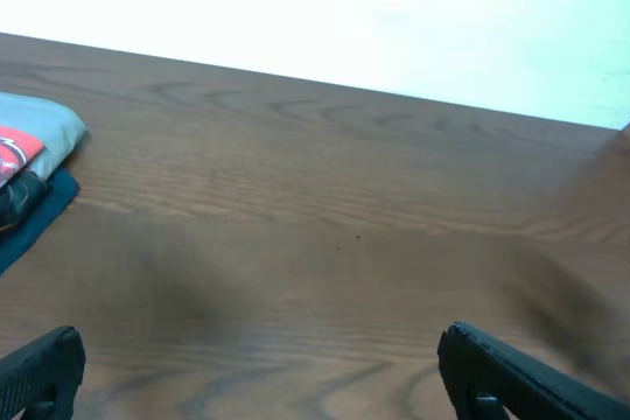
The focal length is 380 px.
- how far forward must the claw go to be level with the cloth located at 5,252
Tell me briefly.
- Approximately 23.9 cm.
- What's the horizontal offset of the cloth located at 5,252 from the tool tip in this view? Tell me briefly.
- Best guess: 25.1 cm to the left.
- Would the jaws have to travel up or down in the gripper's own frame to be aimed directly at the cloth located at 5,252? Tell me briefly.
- You'd move down.
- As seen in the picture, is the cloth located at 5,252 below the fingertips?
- No.
